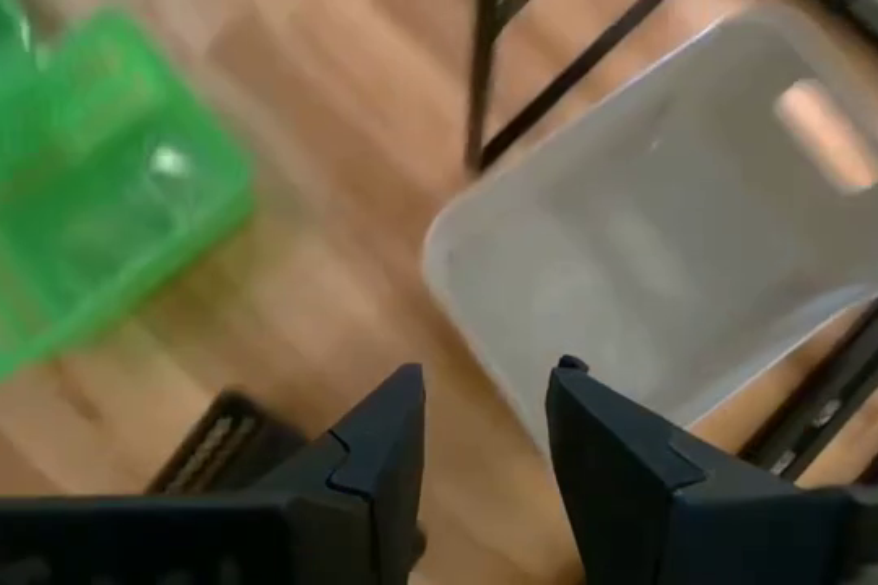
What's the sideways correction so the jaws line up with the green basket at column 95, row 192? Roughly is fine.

Left by 20 centimetres.

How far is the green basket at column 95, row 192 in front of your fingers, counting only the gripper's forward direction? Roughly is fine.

Approx. 20 centimetres.

